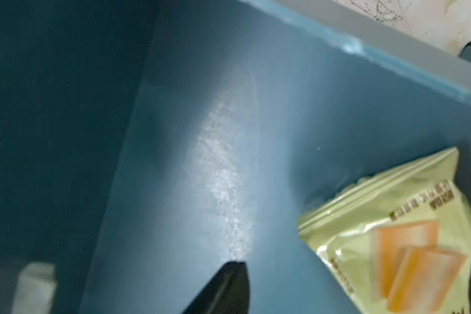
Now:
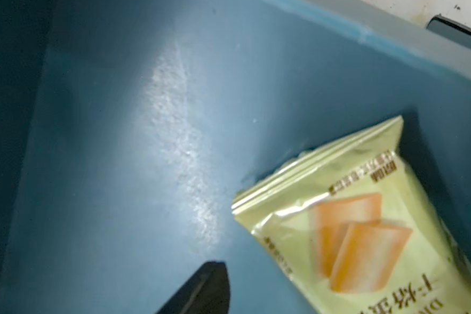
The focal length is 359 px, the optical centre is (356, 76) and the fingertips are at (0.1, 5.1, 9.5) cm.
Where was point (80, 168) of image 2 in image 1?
[162, 188]
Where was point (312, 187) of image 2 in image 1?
[373, 212]
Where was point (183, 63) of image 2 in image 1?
[256, 94]
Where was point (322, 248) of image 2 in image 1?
[382, 269]
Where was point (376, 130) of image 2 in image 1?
[432, 160]
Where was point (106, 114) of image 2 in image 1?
[184, 139]
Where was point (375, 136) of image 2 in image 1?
[432, 165]
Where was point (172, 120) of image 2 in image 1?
[244, 146]
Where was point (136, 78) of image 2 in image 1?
[214, 108]
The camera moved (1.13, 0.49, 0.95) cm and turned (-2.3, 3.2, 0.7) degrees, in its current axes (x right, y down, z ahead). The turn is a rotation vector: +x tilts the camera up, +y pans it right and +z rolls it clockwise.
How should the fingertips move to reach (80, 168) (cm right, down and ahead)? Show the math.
Same point in image 1: (162, 188)
Lens distortion: small
With the camera's turn undone = (162, 188) rotated by (2.3, -3.2, -0.7) degrees = (139, 178)
Parallax in x = 139 - 80 = 59 px
Pixels from centre = 139 - 356 = -217 px
Depth = (focal length * move right - pixels from centre * move ahead) / parallax = (359 * 1.13 - (-217) * 0.95) / 59 = (405.67 - (-206.15)) / 59 = 611.82 / 59 = 10.4 cm
Right of the camera ~ -8.0 cm
Down from the camera ~ 2.5 cm
Offset = (right, down, depth) - fingertips = (-8.0, 2.5, 10.4) - (0.1, 5.1, 9.5) = (-8.1, -2.6, 0.9) cm
Between the fingers? no
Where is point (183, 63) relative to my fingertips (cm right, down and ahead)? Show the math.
Same point in image 1: (256, 94)
Lens distortion: small
With the camera's turn undone = (256, 94) rotated by (2.3, -3.2, -0.7) degrees = (234, 81)
Parallax in x = 234 - 183 = 51 px
Pixels from centre = 234 - 356 = -122 px
Depth = (focal length * move right - pixels from centre * move ahead) / parallax = (359 * 1.13 - (-122) * 0.95) / 51 = (405.67 - (-115.9)) / 51 = 521.57 / 51 = 10.2 cm
Right of the camera = (x - centre x) * depth / focal length = (183 - 356) * 10.2 / 359 = -4.9 cm
Down from the camera = (y - centre y) * depth / focal length = (63 - 76) * 10.2 / 359 = -0.4 cm
Offset = (right, down, depth) - fingertips = (-4.9, -0.4, 10.2) - (0.1, 5.1, 9.5) = (-5.0, -5.5, 0.7) cm
Between the fingers? no
